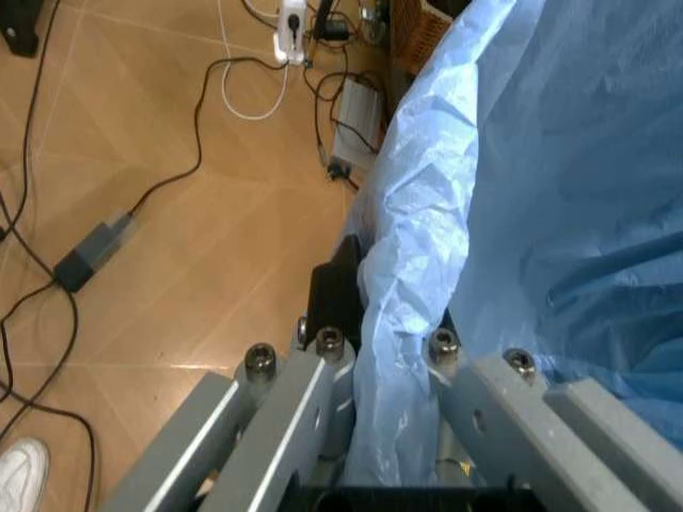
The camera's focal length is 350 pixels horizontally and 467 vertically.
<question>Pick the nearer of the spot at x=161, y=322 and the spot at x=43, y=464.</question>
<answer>the spot at x=43, y=464</answer>
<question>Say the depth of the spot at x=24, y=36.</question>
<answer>about 35.8 in</answer>
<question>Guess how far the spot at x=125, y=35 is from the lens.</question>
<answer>about 41.0 in</answer>
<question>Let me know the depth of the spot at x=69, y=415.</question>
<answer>about 27.7 in</answer>
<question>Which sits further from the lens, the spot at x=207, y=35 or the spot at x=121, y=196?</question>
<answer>the spot at x=207, y=35</answer>
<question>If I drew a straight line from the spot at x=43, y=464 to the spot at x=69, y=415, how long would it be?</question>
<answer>about 3.0 in</answer>
